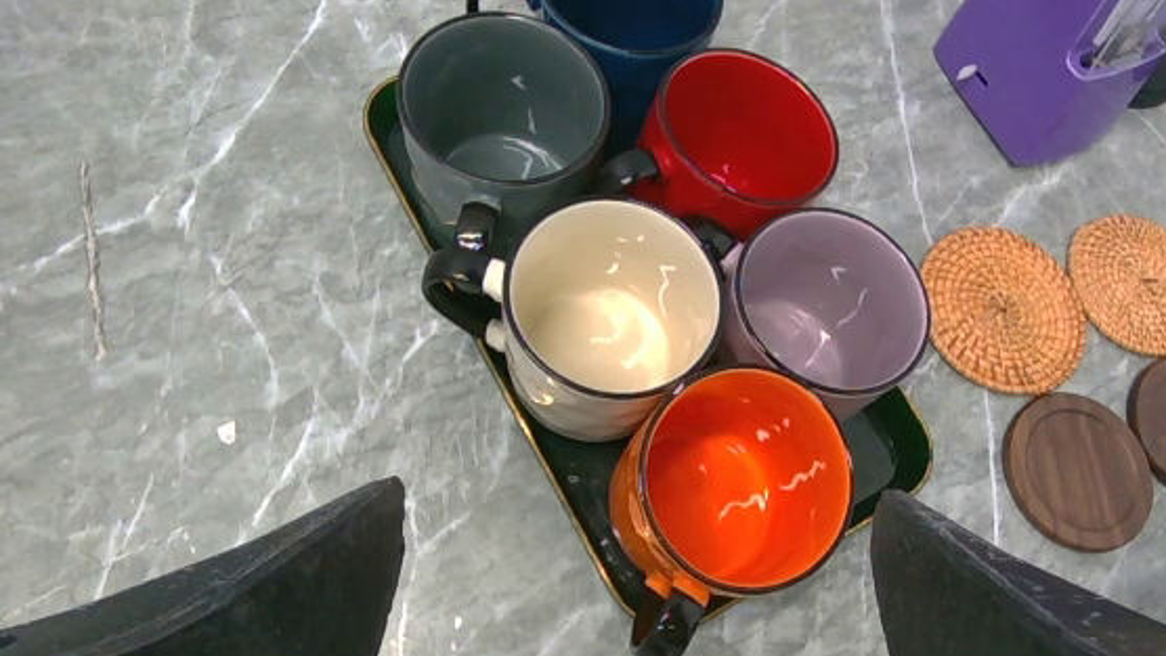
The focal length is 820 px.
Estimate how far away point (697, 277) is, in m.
0.345
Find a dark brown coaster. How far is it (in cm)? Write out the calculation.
Position in the image: (1074, 464)
Edge pixels: (1018, 413), (1137, 531)
Size in pixels = sqrt((1137 - 1018)**2 + (531 - 413)**2) = 168 px
True size ~ 8.9 cm
Depth = focal length * true size / size in pixels = 820 * 8.9 / 168 = 43.4 cm
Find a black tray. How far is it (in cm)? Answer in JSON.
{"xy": [888, 428], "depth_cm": 43.0}
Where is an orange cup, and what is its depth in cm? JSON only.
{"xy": [735, 480], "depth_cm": 39.2}
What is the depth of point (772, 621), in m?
0.391
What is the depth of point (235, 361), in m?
0.380
